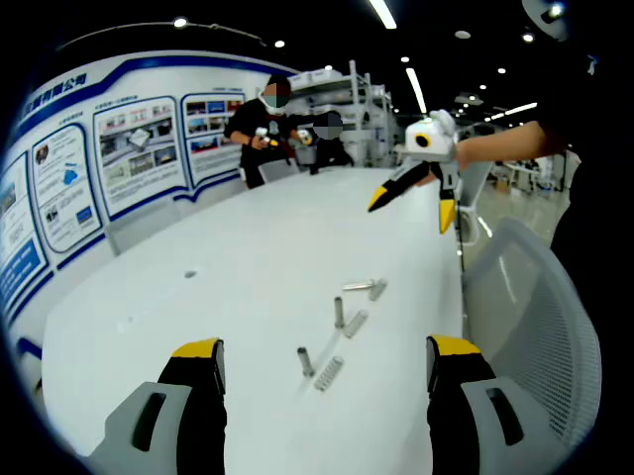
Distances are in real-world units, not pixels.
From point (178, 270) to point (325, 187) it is 0.877 metres.
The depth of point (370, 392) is 0.207 metres.
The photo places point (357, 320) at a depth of 0.319 metres.
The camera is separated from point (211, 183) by 2.173 metres.
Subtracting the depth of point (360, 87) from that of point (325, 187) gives -1.050 metres.
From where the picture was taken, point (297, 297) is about 0.380 metres away.
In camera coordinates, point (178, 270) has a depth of 0.488 metres.
